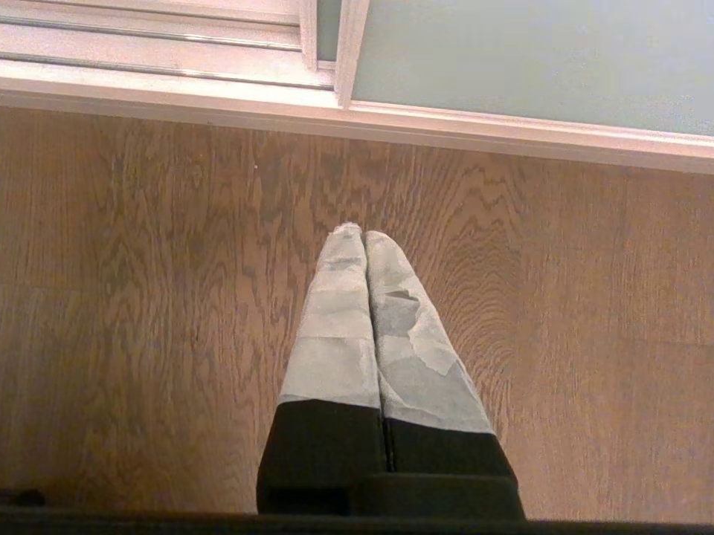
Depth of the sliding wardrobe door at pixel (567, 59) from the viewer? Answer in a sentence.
The sliding wardrobe door at pixel (567, 59) sits about 16.2 in away.
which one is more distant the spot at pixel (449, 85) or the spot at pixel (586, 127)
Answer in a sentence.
It's the spot at pixel (586, 127).
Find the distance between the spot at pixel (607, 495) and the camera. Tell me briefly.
Approximately 25.7 in.
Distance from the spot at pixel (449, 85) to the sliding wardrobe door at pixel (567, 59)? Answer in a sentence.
It's about 4.1 in.
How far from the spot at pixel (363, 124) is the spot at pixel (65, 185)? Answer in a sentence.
That's roughly 15.2 in.
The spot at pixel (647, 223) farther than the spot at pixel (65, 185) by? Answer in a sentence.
The spot at pixel (647, 223) is farther by 3.5 in.
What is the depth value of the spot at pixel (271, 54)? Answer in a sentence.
The depth is 21.2 in.
